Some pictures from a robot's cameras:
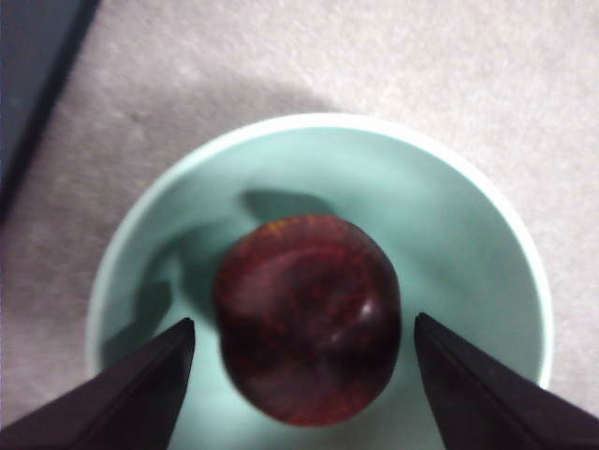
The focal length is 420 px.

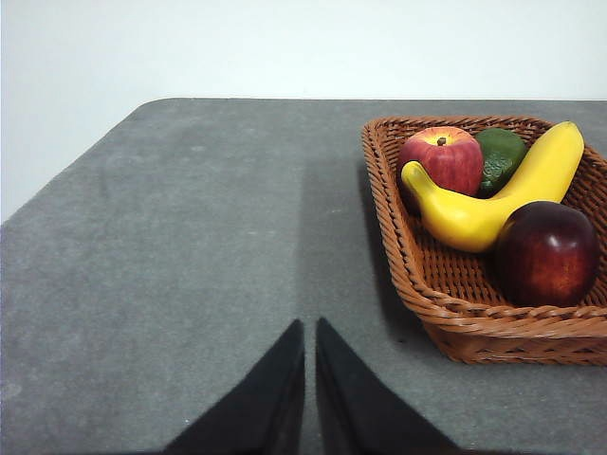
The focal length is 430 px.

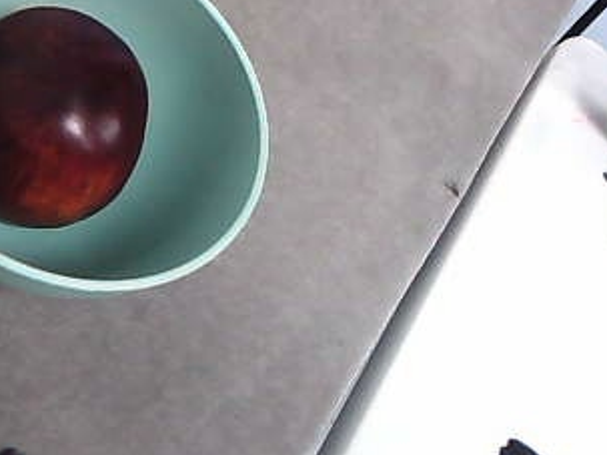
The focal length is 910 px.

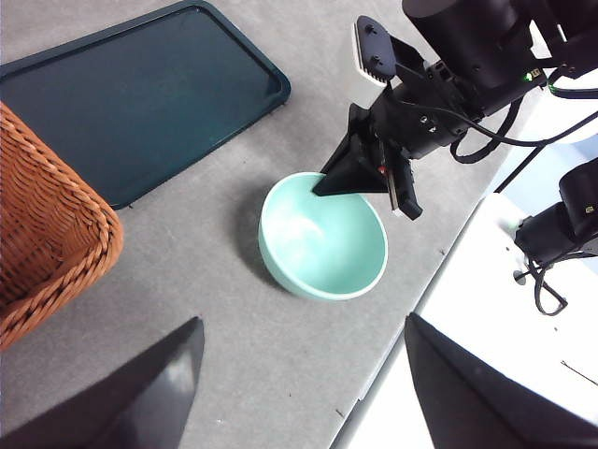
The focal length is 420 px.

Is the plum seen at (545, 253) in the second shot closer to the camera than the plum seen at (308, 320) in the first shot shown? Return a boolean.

false

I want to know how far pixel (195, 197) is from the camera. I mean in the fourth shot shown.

15.4 in

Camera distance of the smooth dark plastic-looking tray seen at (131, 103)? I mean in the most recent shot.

15.9 in

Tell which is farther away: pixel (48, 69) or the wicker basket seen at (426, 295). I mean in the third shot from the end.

pixel (48, 69)

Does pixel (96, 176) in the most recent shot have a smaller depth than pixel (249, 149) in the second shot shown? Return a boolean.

true

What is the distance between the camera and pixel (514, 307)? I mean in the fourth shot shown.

19.2 in

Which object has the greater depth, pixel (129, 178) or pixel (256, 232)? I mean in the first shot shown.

pixel (129, 178)

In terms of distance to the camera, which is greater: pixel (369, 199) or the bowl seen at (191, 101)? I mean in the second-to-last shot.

pixel (369, 199)

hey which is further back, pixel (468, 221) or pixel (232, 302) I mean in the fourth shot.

pixel (468, 221)

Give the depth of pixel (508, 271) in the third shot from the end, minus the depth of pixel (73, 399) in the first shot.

8.2 in

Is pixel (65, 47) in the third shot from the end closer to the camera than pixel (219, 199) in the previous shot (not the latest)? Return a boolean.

false

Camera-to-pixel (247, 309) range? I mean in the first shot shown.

4.3 in

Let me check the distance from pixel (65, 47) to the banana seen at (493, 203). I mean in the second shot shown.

26.0 in

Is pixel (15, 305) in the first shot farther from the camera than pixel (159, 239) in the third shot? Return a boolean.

false

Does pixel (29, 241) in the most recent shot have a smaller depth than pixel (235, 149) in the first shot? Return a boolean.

false

